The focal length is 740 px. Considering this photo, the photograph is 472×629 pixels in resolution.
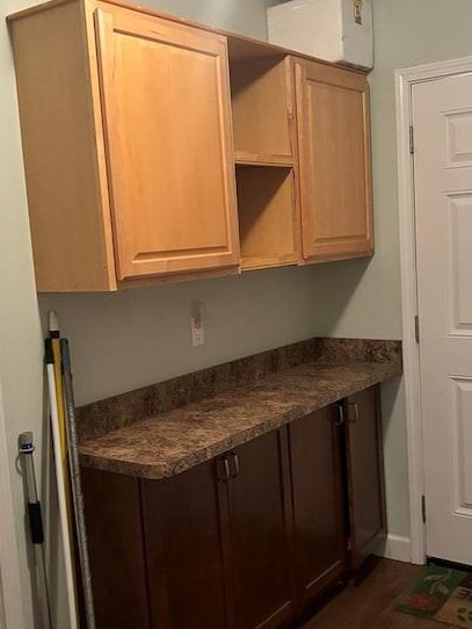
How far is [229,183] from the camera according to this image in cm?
243

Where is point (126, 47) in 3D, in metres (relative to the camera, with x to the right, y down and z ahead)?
(-0.30, -0.74, 2.06)

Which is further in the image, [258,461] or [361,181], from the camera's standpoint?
[361,181]

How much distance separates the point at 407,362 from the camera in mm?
3255

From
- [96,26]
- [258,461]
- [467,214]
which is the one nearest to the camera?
[96,26]

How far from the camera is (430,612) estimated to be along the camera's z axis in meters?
2.92

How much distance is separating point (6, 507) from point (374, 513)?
1.73 m

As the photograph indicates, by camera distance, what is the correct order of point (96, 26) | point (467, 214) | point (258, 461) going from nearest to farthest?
1. point (96, 26)
2. point (258, 461)
3. point (467, 214)

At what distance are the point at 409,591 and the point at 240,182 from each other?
5.99 ft

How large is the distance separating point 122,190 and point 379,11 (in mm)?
1729

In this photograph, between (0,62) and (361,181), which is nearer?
(0,62)

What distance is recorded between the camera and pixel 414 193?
316cm

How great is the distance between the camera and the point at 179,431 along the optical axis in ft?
7.86

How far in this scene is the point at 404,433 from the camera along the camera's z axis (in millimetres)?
3321

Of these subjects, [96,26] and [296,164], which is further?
[296,164]

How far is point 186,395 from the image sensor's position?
2.76 m

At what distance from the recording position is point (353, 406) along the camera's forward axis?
305 cm

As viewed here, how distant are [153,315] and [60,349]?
51 cm

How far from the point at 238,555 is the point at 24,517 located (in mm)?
709

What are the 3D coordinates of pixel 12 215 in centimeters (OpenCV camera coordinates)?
(-65, -29, 215)

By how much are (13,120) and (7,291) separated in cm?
50

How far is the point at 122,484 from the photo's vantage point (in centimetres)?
215

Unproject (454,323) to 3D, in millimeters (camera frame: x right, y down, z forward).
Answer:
(921, 37, 3126)
